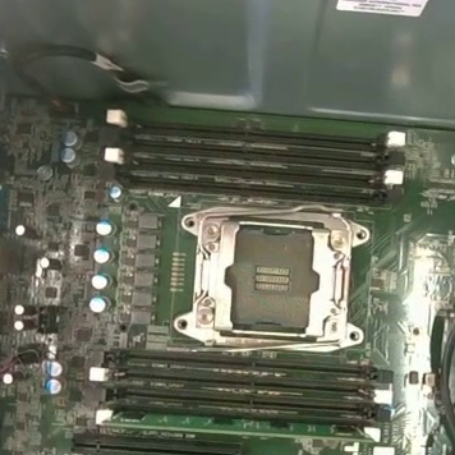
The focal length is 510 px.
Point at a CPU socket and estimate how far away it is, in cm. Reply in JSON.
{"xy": [272, 274], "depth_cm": 27.5}
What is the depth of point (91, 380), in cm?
25.7
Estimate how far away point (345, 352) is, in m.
0.277
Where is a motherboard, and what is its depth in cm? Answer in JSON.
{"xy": [233, 283], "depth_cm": 27.3}
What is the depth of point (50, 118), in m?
0.277
